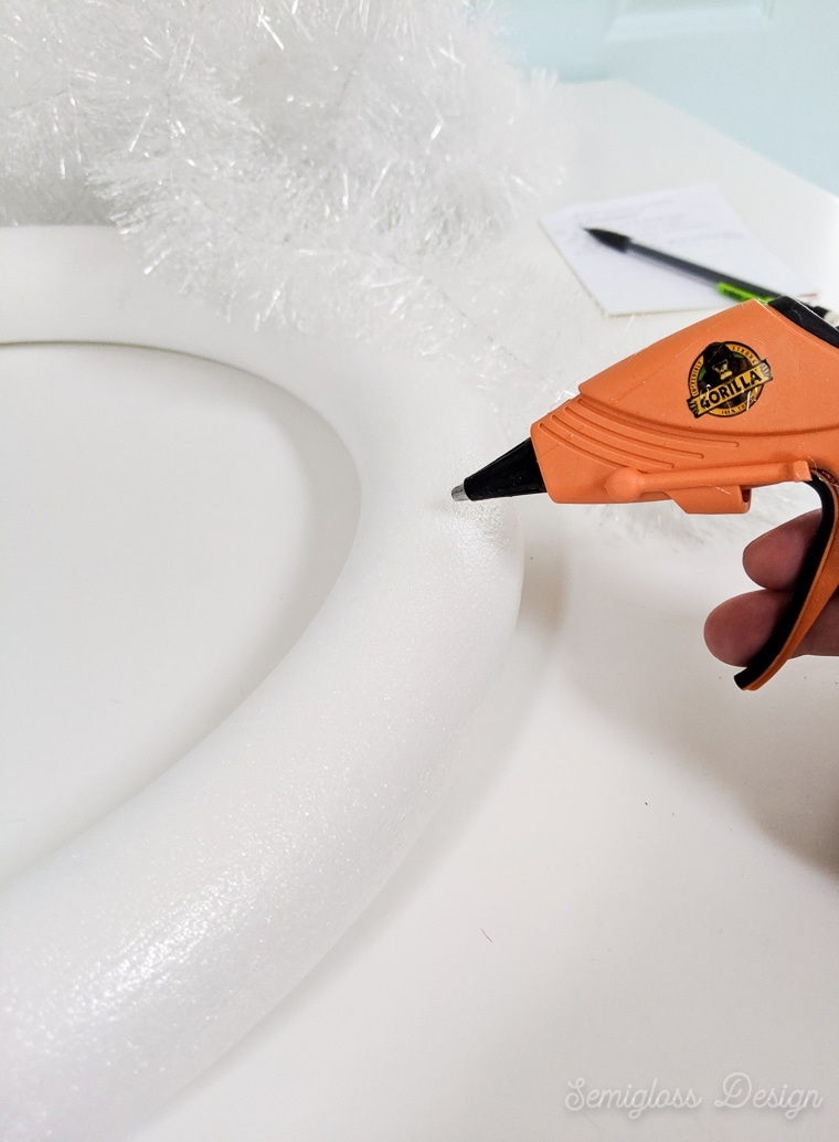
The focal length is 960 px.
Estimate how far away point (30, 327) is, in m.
0.44
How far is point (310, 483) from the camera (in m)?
0.39
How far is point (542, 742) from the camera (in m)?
0.31
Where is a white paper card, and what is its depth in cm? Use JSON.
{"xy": [668, 233], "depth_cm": 57.3}
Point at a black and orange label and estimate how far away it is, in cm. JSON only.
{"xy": [726, 379], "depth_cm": 25.9}
